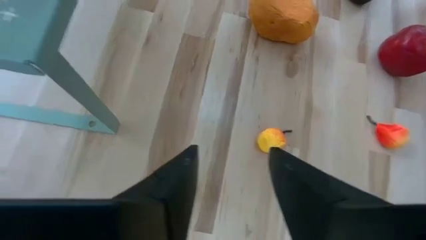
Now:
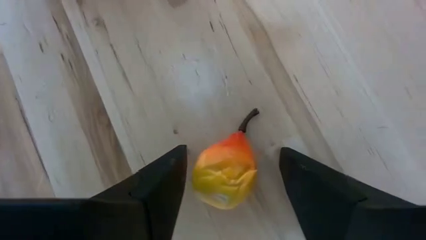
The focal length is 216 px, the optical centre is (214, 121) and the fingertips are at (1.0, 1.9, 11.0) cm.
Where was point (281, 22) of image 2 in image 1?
[320, 108]
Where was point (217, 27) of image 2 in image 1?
[297, 94]
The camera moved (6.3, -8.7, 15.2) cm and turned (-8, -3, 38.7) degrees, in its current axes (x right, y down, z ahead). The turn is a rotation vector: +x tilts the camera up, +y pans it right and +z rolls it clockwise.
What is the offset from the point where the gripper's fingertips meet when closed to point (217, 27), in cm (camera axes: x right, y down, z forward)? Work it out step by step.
Same point in image 1: (297, 94)
Lens distortion: small
Corrected for the turn = (297, 94) rotated by (8, 3, -38.7) degrees = (266, 11)
Parallax in x = 266 - 217 = 49 px
Pixels from centre = 266 - 214 = 52 px
Depth = (focal length * move right - pixels from centre * move ahead) / parallax = (216 * 6.3 - 52 * 15.2) / 49 = (1360.8 - 790.4) / 49 = 570.4 / 49 = 11.6 cm
Right of the camera = (x - centre x) * depth / focal length = (217 - 214) * 11.6 / 216 = 0.2 cm
Down from the camera = (y - centre y) * depth / focal length = (27 - 121) * 11.6 / 216 = -5.0 cm
Offset = (right, down, depth) - fingertips = (0.2, -5.0, 11.6) - (1.0, 1.9, 11.0) = (-0.8, -6.9, 0.6) cm
Between the fingers? no
